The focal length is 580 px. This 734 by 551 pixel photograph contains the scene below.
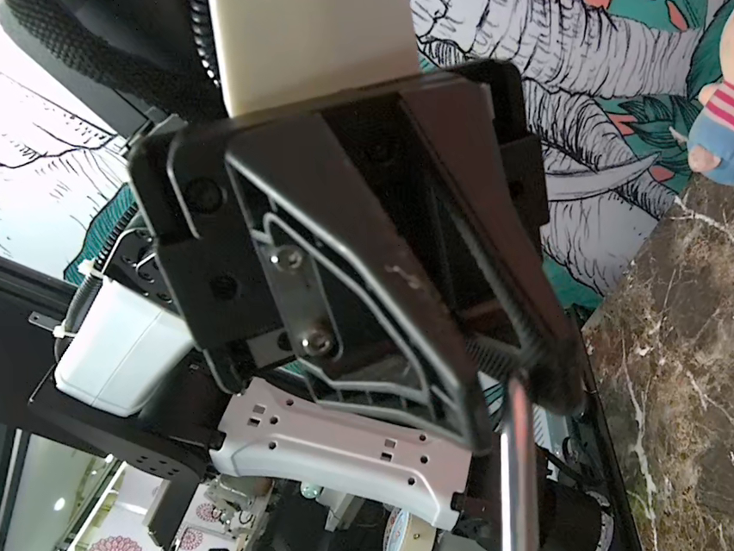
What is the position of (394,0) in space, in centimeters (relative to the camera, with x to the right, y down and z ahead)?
(0.8, -6.3, 14.8)

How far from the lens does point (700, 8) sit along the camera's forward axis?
1.809 feet

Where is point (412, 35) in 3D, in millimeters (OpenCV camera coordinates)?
(13, -58, 155)

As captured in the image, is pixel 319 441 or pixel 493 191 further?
pixel 319 441

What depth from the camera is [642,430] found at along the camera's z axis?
491 millimetres

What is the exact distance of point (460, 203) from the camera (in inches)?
4.31

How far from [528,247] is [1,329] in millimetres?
973

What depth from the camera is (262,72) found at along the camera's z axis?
150 mm

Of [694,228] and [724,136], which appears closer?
[724,136]

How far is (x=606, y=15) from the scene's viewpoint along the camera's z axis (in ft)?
1.881

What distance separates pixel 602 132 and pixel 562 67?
85 mm

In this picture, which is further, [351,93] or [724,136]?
[724,136]

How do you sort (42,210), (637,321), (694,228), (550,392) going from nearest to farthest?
(550,392), (694,228), (637,321), (42,210)

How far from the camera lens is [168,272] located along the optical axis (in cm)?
15.2

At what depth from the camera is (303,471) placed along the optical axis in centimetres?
46.5

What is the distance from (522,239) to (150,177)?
89mm

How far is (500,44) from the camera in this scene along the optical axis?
0.607 meters

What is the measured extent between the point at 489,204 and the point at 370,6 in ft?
0.214

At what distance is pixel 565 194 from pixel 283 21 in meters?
0.588

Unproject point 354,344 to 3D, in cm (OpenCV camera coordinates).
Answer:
(-0.2, 1.6, 14.3)

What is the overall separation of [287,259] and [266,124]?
0.028 m

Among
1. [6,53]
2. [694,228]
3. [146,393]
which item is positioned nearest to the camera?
[146,393]

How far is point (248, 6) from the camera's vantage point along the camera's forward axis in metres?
0.140
